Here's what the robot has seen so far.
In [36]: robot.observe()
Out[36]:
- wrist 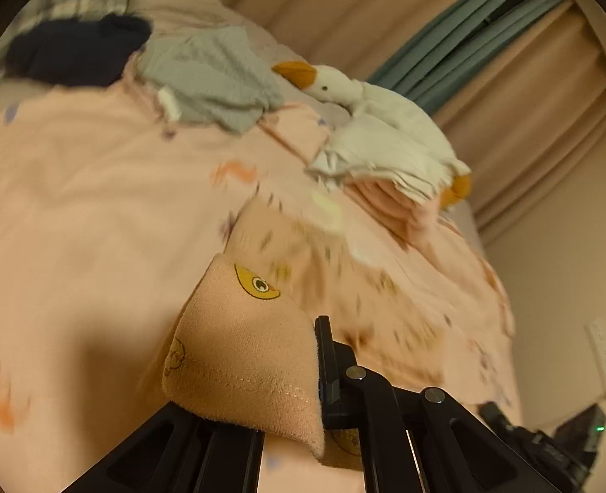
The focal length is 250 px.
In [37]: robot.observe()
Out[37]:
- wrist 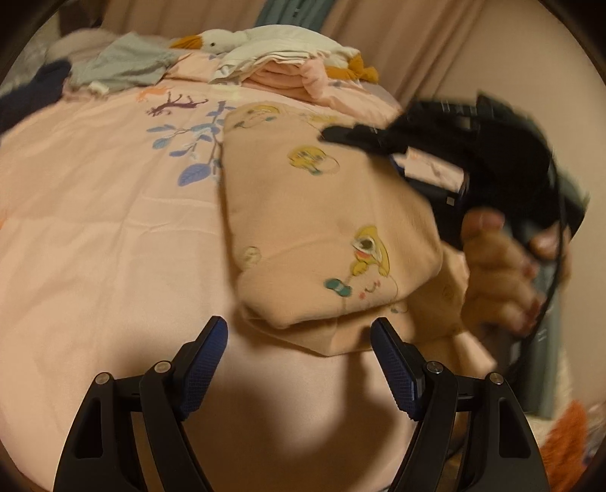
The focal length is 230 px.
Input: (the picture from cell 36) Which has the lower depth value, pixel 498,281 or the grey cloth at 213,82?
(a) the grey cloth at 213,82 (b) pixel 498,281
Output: a
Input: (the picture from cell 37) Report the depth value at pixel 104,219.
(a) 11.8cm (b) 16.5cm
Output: a
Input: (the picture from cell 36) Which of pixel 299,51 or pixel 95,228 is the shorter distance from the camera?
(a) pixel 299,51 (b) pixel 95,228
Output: b
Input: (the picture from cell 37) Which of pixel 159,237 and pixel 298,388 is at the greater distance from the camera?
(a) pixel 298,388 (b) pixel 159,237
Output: b
